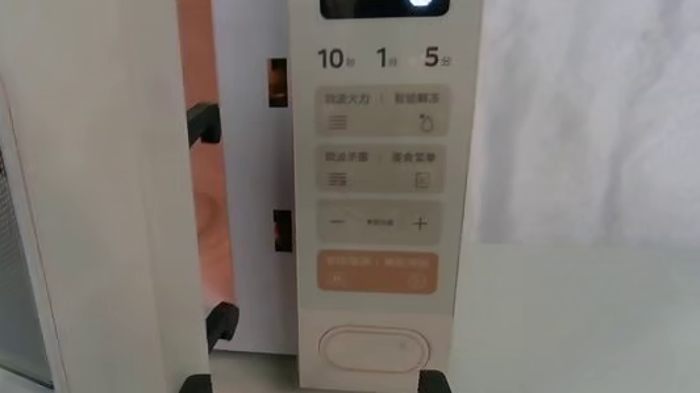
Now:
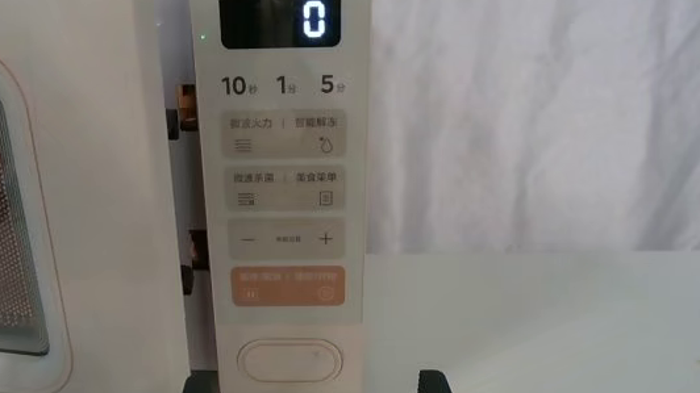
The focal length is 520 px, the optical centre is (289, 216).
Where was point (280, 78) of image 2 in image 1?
[381, 50]
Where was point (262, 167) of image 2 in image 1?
[356, 146]
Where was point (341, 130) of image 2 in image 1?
[444, 107]
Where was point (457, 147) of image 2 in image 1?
[545, 133]
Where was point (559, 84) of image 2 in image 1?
[667, 65]
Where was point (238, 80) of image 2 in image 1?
[336, 53]
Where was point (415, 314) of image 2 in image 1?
[499, 308]
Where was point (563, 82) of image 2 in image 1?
[672, 62]
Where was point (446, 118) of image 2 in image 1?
[535, 102]
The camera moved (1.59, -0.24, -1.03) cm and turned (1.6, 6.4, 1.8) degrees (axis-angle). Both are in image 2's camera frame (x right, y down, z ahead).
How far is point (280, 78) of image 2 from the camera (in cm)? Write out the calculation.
Same point in image 1: (381, 50)
Lens distortion: small
Without the rotation = (381, 50) rotated by (-1.6, -6.4, -1.8) degrees = (317, 66)
Shift in x = 317 − 280 = 37 px
Pixels from centre = 317 − 289 = 28 px
Depth = (focal length × move right − pixels from centre × move ahead) / shift = (520 × 1.59 − 28 × (-1.03)) / 37 = (826.8 − (-28.84)) / 37 = 855.64 / 37 = 23.1 cm
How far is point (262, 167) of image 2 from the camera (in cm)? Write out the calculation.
Same point in image 1: (356, 146)
Lens distortion: small
Without the rotation = (356, 146) rotated by (-1.6, -6.4, -1.8) degrees = (295, 160)
Shift in x = 295 − 262 = 33 px
Pixels from centre = 295 − 289 = 6 px
Depth = (focal length × move right − pixels from centre × move ahead) / shift = (520 × 1.59 − 6 × (-1.03)) / 33 = (826.8 − (-6.18)) / 33 = 832.98 / 33 = 25.2 cm
